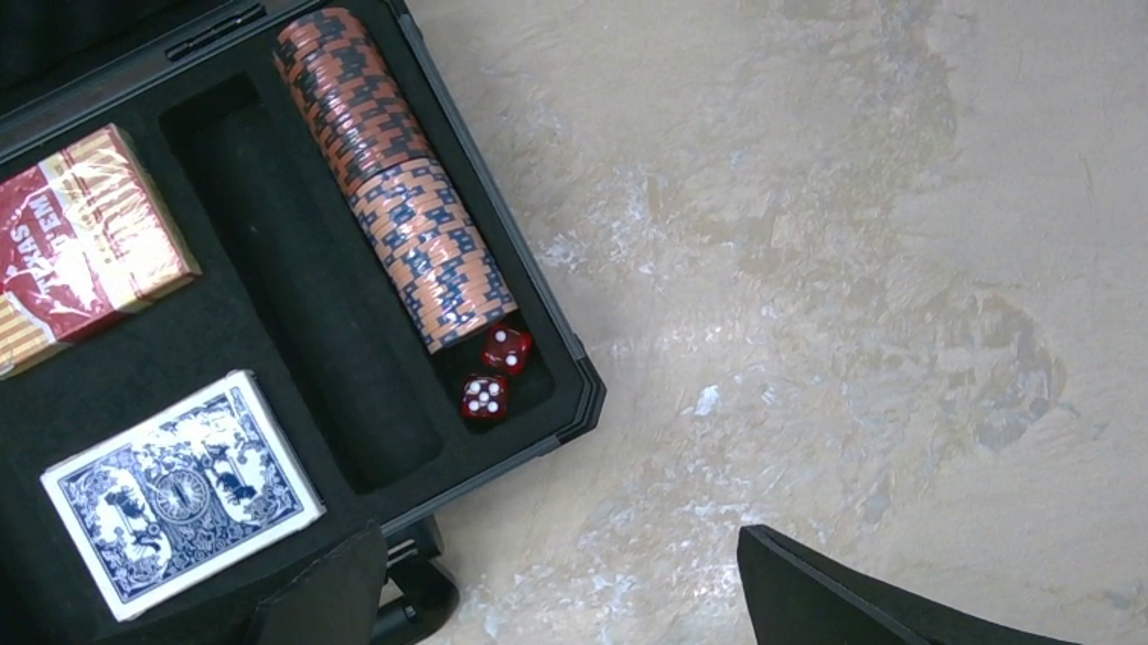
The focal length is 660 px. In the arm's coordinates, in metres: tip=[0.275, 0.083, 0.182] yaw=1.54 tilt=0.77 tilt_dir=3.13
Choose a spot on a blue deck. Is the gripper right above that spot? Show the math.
Blue deck: pixel (181, 496)
Going straight down, the gripper lands at: (567, 462)
Gap right in the picture ≈ -0.150 m
Gap up in the picture ≈ -0.008 m
Picture right, in the arm's axes = (cos(yaw), sin(yaw)) = (cos(1.54), sin(1.54)) = (0.031, 1.000)
Picture up, in the arm's axes = (-sin(yaw), cos(yaw)) = (-1.000, 0.031)
Move = gap right × picture right + gap up × picture up = -0.150 × (0.031, 1.000) + (-0.008) × (-1.000, 0.031) = (0.003, -0.150) m
Goal = tip + move = (0.275, 0.083) + (0.003, -0.150) = (0.278, -0.067) m
Length of the move = √(0.003² + (-0.150)²) = 0.150 m
Lined up (within 0.02 m)? 0.150 ≥ 0.02, so no
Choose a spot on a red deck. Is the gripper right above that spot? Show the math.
Red deck: pixel (49, 251)
Going straight down, the gripper lands at: (567, 462)
Gap right in the picture ≈ -0.200 m
Gap up in the picture ≈ 0.087 m
Picture right, in the arm's axes = (cos(yaw), sin(yaw)) = (cos(1.54), sin(1.54)) = (0.031, 1.000)
Picture up, in the arm's axes = (-sin(yaw), cos(yaw)) = (-1.000, 0.031)
Move = gap right × picture right + gap up × picture up = -0.200 × (0.031, 1.000) + 0.087 × (-1.000, 0.031) = (-0.093, -0.197) m
Goal = tip + move = (0.275, 0.083) + (-0.093, -0.197) = (0.182, -0.114) m
Length of the move = √((-0.093)² + (-0.197)²) = 0.218 m
Lined up (within 0.02 m)? 0.218 ≥ 0.02, so no
